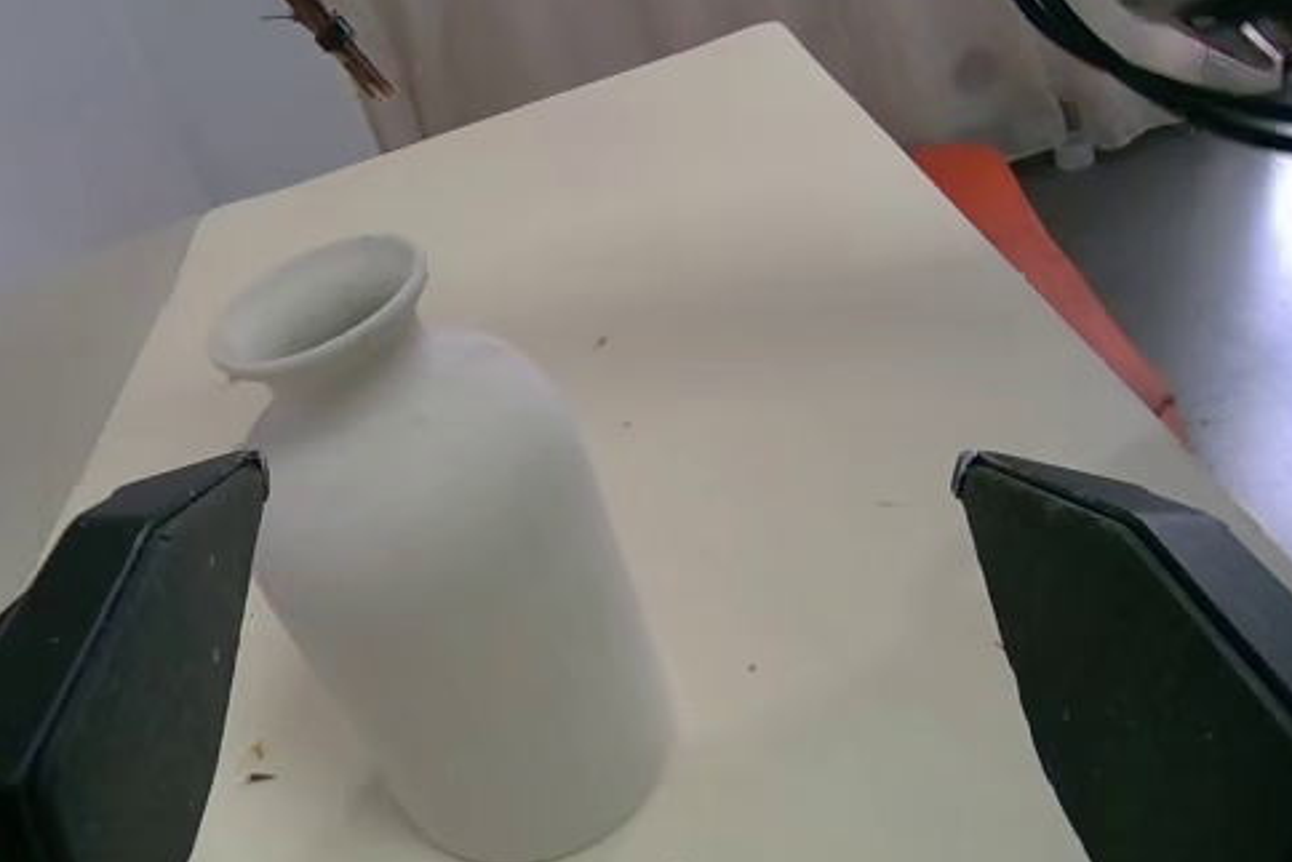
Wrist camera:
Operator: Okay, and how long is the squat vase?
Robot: Around 15 centimeters, longest side.
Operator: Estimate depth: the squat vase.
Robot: I'd say 20 centimeters.
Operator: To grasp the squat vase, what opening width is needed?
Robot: It measures about 7 centimeters.
